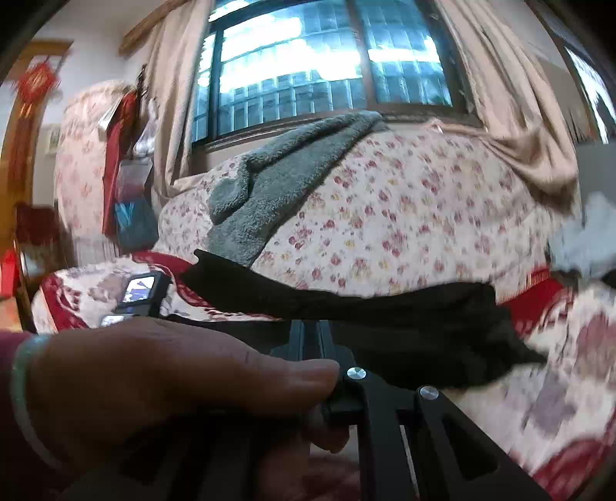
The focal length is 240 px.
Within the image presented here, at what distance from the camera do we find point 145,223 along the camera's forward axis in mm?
949

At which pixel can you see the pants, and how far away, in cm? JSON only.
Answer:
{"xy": [405, 316], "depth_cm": 41.1}

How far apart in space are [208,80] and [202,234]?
1220 mm

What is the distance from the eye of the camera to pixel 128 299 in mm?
274

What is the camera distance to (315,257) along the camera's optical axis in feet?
1.99

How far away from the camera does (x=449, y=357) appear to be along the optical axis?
10.12 inches

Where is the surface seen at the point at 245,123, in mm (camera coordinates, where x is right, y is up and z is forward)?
(-372, 898, 1266)

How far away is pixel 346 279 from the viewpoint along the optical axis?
1.837ft

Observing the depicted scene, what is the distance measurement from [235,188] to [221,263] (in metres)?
0.23

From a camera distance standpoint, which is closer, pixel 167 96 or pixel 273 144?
pixel 273 144

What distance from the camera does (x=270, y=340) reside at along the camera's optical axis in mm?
359

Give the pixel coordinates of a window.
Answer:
[308, 65]

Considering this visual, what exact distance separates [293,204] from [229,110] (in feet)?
3.68

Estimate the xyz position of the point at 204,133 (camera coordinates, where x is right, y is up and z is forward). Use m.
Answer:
(-0.634, 0.838, 1.232)

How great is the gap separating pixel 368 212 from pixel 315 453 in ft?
1.82

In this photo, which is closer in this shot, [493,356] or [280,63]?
[493,356]

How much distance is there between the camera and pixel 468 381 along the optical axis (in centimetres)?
20.7

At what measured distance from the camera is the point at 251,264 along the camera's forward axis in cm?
65.3

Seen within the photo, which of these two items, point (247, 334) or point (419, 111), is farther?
point (419, 111)
